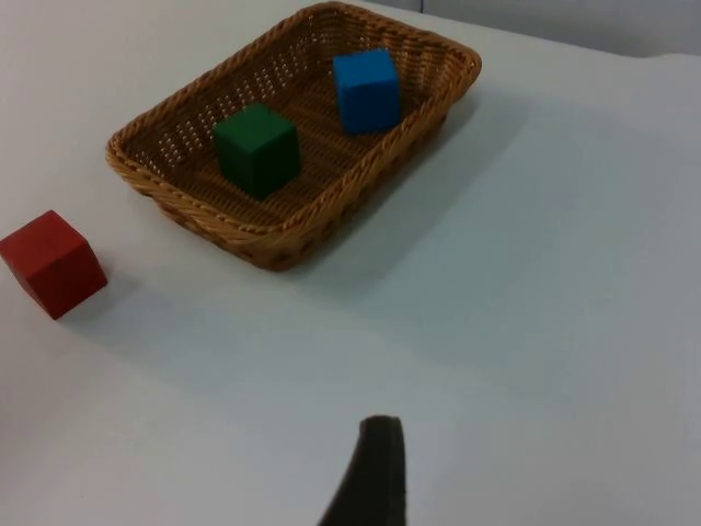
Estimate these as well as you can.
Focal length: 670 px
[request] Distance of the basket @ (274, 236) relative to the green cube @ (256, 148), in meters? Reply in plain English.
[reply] Taking depth into account, the green cube @ (256, 148) and the basket @ (274, 236) are 0.101 meters apart.
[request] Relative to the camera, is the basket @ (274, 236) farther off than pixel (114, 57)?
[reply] no
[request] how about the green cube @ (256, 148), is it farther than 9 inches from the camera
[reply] yes
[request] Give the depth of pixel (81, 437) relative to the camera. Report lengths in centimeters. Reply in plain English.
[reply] From the lens, pixel (81, 437) is about 43.3 centimeters away.
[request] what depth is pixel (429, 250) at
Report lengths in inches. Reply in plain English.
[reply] In this image, the depth of pixel (429, 250) is roughly 20.6 inches.
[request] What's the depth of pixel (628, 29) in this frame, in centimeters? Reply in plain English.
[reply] The depth of pixel (628, 29) is 70.3 centimeters.
